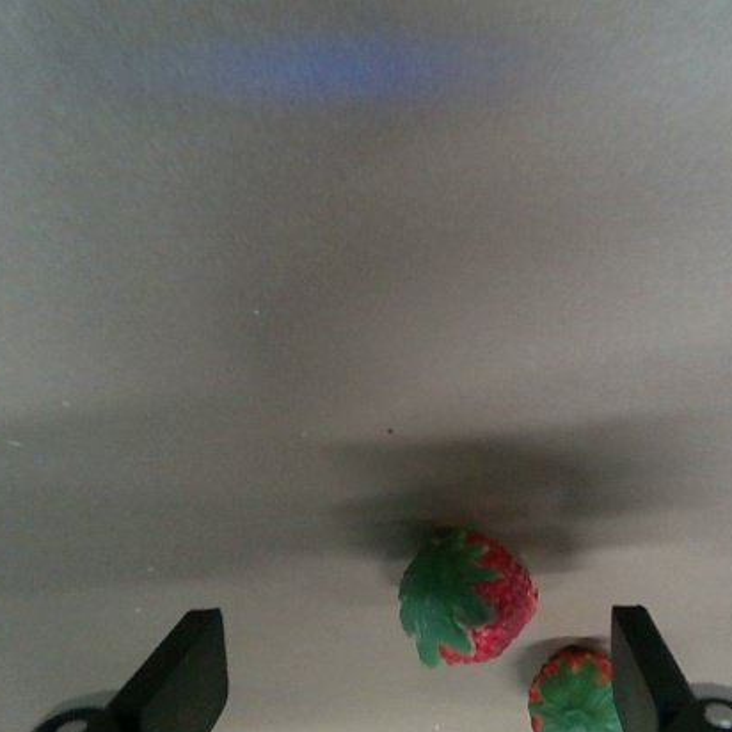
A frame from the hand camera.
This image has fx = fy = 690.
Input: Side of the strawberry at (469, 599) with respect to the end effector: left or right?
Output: right
